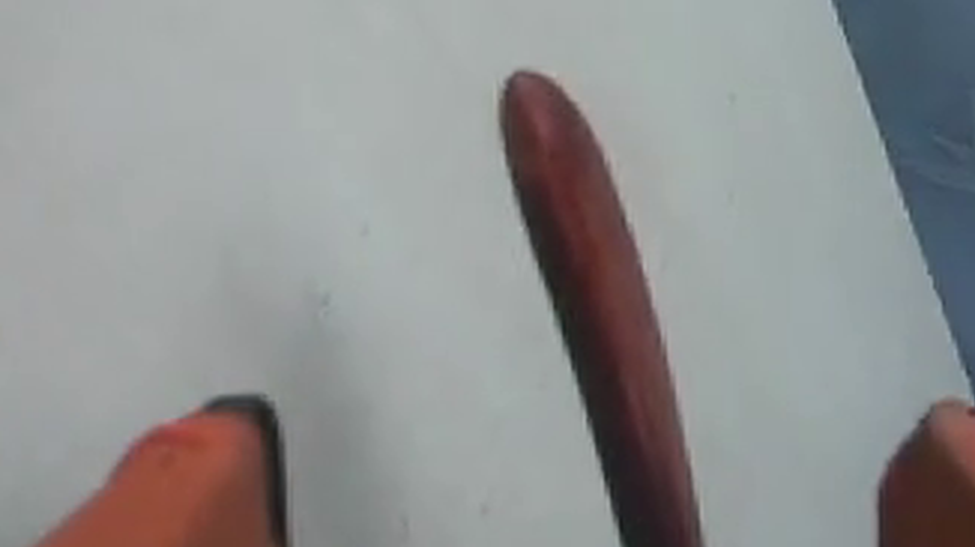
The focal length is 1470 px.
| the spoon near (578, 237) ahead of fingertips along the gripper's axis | 0.024 metres |
